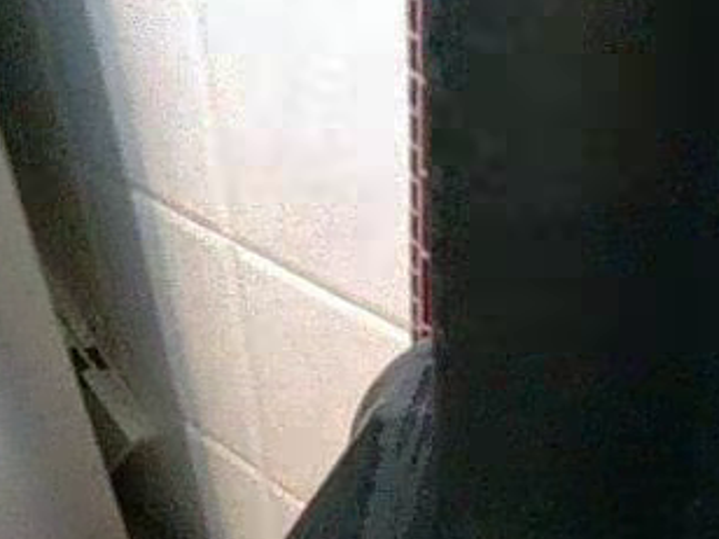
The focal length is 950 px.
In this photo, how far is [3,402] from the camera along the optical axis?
698 mm

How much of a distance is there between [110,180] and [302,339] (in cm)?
20.8

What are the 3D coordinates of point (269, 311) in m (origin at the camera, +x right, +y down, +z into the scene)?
(-0.059, 0.029, 0.666)

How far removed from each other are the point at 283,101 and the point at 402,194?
0.093 m

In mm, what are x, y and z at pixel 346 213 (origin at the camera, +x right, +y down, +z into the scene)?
(-6, -31, 541)

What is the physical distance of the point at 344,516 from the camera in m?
0.065

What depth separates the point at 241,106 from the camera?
1.879ft

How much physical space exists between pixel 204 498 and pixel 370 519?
0.898m

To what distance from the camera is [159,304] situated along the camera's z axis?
2.594 feet

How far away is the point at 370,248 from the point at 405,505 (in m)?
0.478

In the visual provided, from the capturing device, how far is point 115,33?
0.641 meters

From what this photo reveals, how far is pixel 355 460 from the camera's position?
0.229 ft

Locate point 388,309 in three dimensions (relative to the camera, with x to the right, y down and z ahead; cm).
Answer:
(1.8, 2.3, 55.6)

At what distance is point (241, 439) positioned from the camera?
0.808m

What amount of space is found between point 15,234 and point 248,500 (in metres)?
0.324

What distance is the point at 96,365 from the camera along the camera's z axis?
0.931 m

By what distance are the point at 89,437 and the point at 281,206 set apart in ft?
0.949

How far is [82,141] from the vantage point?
0.746 m
